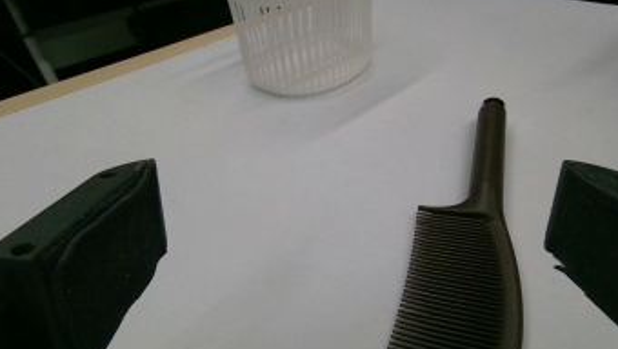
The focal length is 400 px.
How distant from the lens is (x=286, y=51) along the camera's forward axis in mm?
318

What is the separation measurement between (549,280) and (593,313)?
0.84 inches

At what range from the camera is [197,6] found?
1.393 meters

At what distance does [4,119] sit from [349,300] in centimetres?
35.3

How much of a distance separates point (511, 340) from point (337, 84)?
0.251 meters

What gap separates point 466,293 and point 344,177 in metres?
0.109

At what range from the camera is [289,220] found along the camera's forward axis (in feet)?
0.760

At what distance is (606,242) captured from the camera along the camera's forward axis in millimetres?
73

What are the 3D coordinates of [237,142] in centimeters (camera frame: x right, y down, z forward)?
(-5.3, -2.4, 30.0)

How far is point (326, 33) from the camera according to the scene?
316mm

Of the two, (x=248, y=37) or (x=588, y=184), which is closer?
(x=588, y=184)

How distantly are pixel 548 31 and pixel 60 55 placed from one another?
1.657 metres

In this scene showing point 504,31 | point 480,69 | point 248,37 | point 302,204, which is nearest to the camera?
point 302,204

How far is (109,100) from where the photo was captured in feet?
1.223

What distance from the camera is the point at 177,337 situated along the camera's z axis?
18.0 cm

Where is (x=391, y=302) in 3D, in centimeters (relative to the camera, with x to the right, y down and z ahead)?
(3.9, 6.0, 18.4)

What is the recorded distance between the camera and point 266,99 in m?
0.352

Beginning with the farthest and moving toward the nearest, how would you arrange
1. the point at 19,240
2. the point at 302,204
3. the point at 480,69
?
1. the point at 480,69
2. the point at 302,204
3. the point at 19,240

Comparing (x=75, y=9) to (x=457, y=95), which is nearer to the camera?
(x=457, y=95)

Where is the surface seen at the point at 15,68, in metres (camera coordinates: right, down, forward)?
(-1.113, -0.404, 1.540)

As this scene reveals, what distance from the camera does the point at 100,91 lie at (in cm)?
39.1

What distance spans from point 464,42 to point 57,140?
1.307 ft

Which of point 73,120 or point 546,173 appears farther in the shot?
point 73,120
